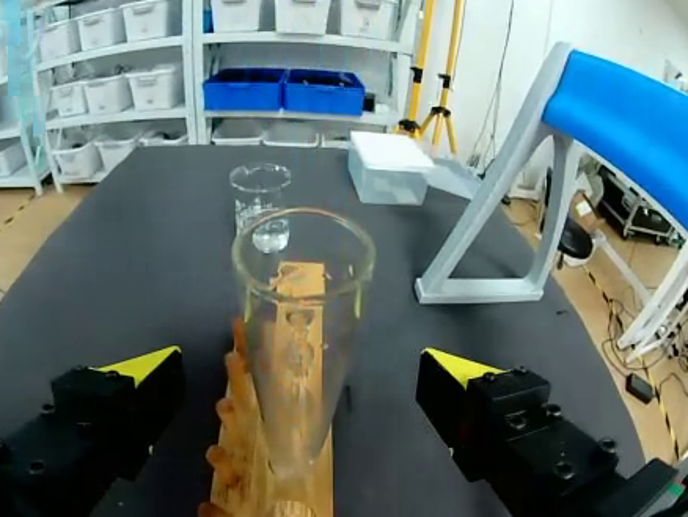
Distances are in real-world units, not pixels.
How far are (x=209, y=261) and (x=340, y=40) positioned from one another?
1506mm

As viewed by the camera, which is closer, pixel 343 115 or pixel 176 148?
pixel 176 148

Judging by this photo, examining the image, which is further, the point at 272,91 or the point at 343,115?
the point at 343,115

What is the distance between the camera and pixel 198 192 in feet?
1.475

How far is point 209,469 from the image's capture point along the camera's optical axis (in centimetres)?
18.0

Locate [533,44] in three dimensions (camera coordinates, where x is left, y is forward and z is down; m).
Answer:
(-1.522, 1.842, -1.570)

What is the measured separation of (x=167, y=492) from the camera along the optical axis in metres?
0.157

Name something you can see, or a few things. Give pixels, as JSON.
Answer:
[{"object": "tube", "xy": [300, 294]}]

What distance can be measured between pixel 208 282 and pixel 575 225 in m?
1.740

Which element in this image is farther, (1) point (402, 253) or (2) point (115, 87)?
(2) point (115, 87)

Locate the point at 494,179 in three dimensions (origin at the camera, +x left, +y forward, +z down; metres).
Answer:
(-0.129, 0.257, -0.064)

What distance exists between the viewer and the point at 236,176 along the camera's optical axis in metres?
0.331

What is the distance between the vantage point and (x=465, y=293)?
0.334m

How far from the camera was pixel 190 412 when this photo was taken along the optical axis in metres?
0.210

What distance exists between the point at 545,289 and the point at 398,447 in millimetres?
282

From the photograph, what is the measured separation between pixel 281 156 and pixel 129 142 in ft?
5.401

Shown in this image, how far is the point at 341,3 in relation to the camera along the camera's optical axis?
126.6 cm

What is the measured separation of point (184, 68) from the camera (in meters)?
1.377
